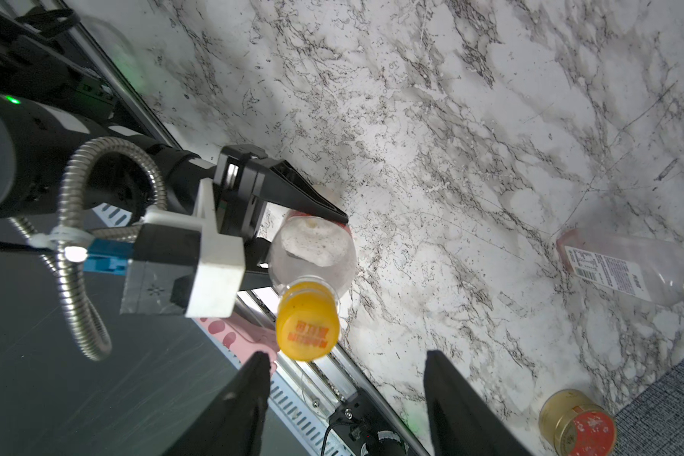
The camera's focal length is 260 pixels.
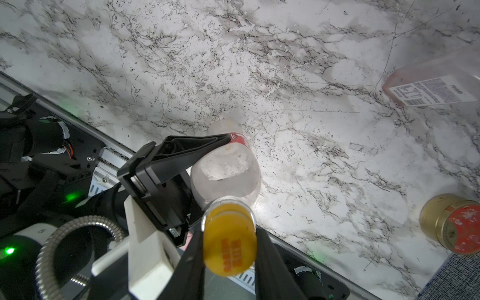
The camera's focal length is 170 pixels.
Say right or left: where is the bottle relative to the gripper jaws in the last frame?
right
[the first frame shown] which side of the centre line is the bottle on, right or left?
right
